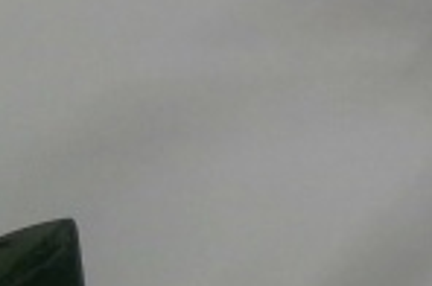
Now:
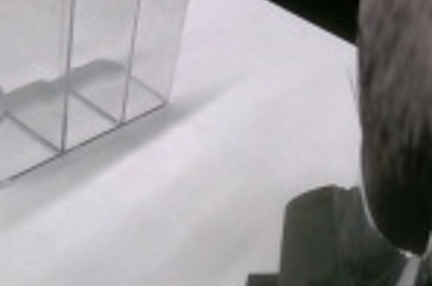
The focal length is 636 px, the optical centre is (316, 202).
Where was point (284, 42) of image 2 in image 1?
out of view
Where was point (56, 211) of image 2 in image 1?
out of view
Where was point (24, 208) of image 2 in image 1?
out of view
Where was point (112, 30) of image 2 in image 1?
out of view
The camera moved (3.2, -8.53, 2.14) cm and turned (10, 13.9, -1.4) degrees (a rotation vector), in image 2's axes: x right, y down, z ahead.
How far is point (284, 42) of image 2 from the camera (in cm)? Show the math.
Same point in image 1: out of view, so can't triangulate
Estimated depth ~ 48.2 cm
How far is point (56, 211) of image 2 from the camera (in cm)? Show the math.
Same point in image 1: out of view, so can't triangulate
Estimated depth ~ 29.0 cm
